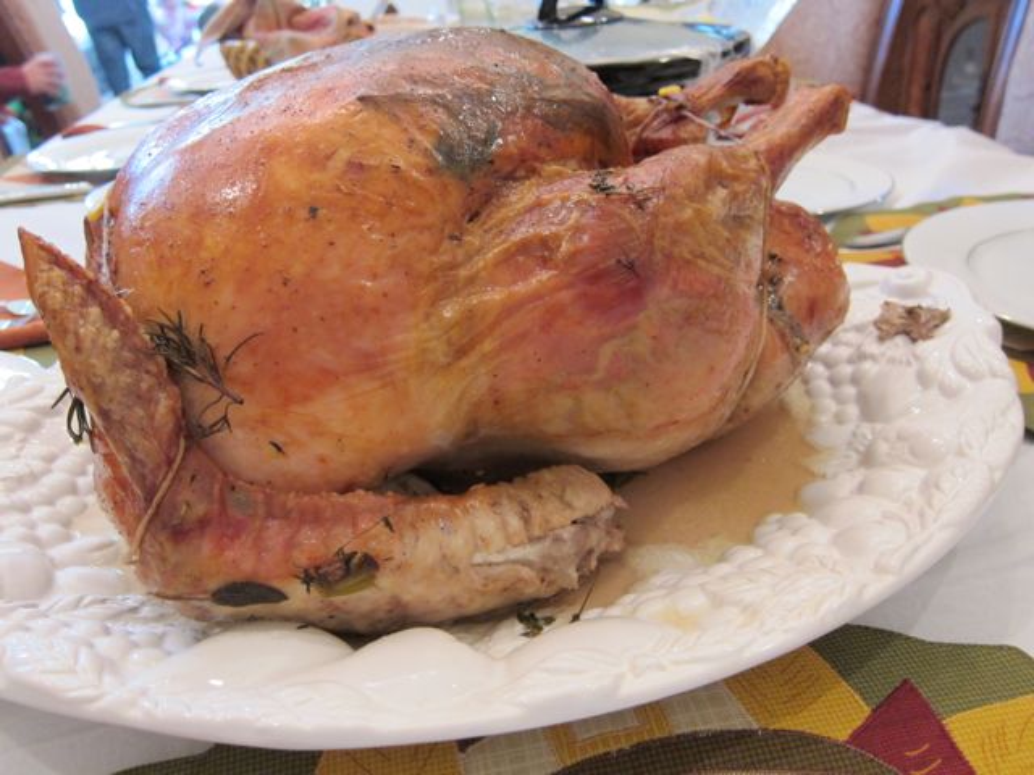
Query: Depth to the roasted turkey @ (428, 320), please. I need it in centimeters.
Result: Approximately 59.1 cm.
Query: Guess how far the white dinner plate @ (89, 150) is from the lens. I need it in centimeters.
Result: Approximately 149.0 cm.
Query: Give the depth of the herb sprig @ (197, 367) relative to the camera. I need it in centimeters.
Result: Approximately 57.4 cm.
Query: Between the herb sprig @ (197, 367) and the spot at (181, 284), what's the distance in centimeters?
Result: Approximately 3.8 cm.
Query: Estimate how far from the lens the spot at (181, 284) is. I need it in centimeters.
Result: Approximately 57.5 cm.
Query: How far back from the lens is the spot at (205, 184) in centimeters?
Result: Approximately 59.0 cm.
Query: Depth of the spot at (142, 420) from the viewer in centimeters?
Result: Approximately 55.9 cm.
Query: the spot at (676, 356) further than 46 cm from cam
Yes or no?
Result: Yes.
